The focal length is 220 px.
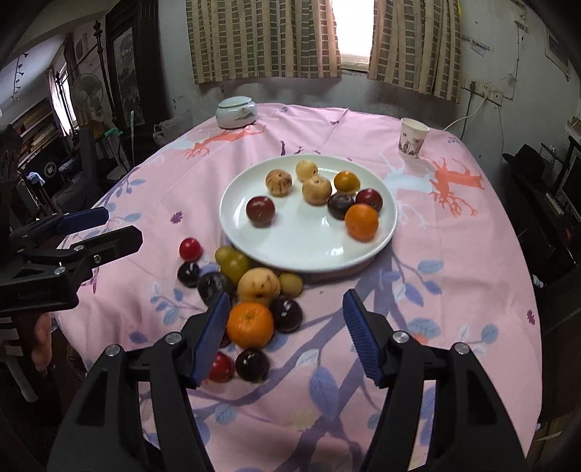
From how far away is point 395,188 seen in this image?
1.201 feet

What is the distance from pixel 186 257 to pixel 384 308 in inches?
9.87

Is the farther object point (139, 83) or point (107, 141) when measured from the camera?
point (107, 141)

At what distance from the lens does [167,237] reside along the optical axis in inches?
12.60

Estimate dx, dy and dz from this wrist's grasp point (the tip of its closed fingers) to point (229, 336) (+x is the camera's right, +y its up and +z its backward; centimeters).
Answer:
(-5.6, -5.7, -6.3)

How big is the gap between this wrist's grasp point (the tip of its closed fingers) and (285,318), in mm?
86

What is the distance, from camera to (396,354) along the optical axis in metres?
0.07

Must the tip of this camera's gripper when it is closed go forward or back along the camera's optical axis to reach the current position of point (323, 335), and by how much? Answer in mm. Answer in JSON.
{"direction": "forward", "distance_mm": 81}

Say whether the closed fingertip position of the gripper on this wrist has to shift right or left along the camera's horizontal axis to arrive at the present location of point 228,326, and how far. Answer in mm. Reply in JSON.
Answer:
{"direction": "left", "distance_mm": 56}

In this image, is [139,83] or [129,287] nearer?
[129,287]

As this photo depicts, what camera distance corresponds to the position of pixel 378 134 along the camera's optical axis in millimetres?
537

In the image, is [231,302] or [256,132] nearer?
[231,302]

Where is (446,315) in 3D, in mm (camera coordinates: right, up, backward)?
(186, -92, -203)

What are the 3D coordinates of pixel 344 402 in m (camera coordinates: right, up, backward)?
(0.052, -0.152, -0.160)

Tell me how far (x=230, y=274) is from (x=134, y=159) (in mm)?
1867

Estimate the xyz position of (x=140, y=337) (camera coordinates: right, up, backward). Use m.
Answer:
(-0.174, -0.118, -0.202)

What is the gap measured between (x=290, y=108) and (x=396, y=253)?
2.180 ft

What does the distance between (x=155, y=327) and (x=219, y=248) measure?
5.08 inches

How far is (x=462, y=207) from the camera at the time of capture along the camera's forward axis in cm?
31.8

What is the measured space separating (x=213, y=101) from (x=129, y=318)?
4.940 ft

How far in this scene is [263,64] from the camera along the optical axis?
91.8 centimetres

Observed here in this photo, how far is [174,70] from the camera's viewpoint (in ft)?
3.77

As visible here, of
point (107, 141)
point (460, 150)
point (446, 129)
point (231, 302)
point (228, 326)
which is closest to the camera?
point (228, 326)

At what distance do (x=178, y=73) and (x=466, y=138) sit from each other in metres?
1.92

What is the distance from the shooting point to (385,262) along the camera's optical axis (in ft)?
0.88

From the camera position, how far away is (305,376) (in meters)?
0.18

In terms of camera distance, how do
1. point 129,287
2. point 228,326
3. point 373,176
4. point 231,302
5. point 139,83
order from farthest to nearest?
point 139,83
point 373,176
point 129,287
point 231,302
point 228,326
